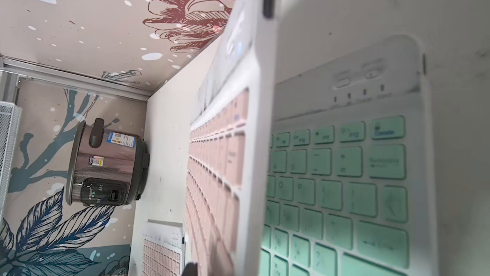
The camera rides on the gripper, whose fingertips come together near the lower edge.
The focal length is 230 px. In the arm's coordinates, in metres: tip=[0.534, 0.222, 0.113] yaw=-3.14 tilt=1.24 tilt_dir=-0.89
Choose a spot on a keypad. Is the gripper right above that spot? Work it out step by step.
Keypad: at (337, 214)
Spot straight below the gripper: (328, 266)
Offset right in the image ≈ 0.011 m
Offset up in the image ≈ 0.024 m
Image right, in the arm's axes = (cos(yaw), sin(yaw)) = (cos(-3.14), sin(-3.14)) = (-1.000, -0.002)
Image up, in the arm's axes = (-sin(yaw), cos(yaw)) = (0.002, -1.000)
Move = offset right × image right + offset up × image up = 0.011 × (-1.000, -0.002) + 0.024 × (0.002, -1.000) = (-0.011, -0.024) m
Target = tip + move = (0.534, 0.222) + (-0.011, -0.024) = (0.523, 0.198) m
Distance to move = √((-0.011)² + (-0.024)²) = 0.026 m
Lined up (within 0.02 m)? 0.026 ≥ 0.02, so no
